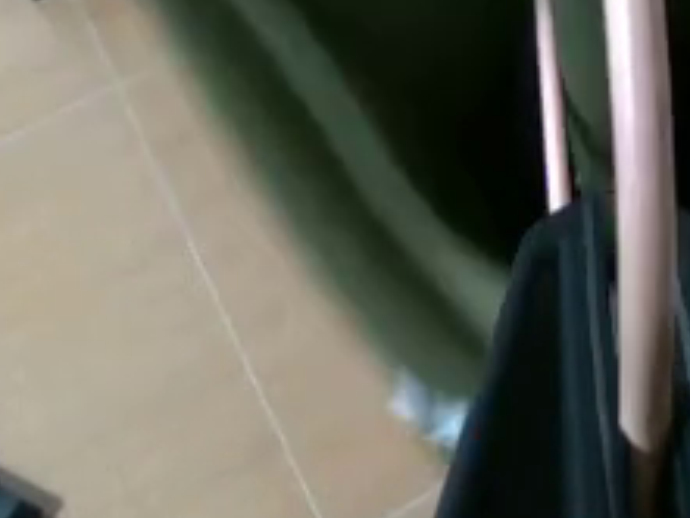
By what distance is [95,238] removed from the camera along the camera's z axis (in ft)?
4.665

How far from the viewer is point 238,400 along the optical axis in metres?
1.238

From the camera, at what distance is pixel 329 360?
4.035ft

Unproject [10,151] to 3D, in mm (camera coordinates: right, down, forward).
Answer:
(-455, -150, 1545)

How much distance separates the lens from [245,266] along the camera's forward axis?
133.0cm

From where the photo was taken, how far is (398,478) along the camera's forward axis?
1130 millimetres

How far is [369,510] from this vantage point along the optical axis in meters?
1.121

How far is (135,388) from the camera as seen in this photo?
4.222 feet

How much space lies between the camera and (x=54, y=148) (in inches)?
60.06

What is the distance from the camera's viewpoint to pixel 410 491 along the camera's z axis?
1.117 m
